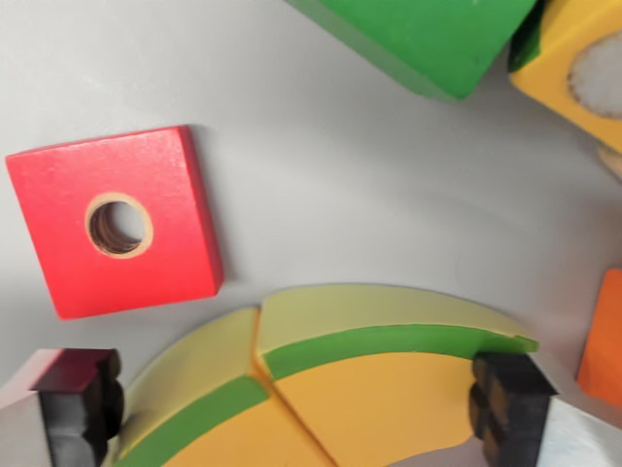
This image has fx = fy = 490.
**Length of the straight line joining the surface at (17,300) and the surface at (397,197)?
A) 86 mm
B) 142 mm**
A)

**Calculate the distance from the surface at (269,421) to the surface at (581,300).
A) 74 mm
B) 114 mm
C) 48 mm**
A)

**Which has the larger distance to the camera, the surface at (581,300) or the surface at (269,421)?
A) the surface at (581,300)
B) the surface at (269,421)**
A)

**Let me know the depth of the surface at (120,324).
A) 60 mm
B) 114 mm**
B)

**depth of the surface at (17,300)
A) 198 mm
B) 111 mm**
B)

**Let me know whether the surface at (397,197) is farther from the camera than 60 mm.
A) Yes
B) No**
A)

**Give me the direct distance from the surface at (120,324) to the surface at (601,306).
A) 68 mm
B) 107 mm**
B)

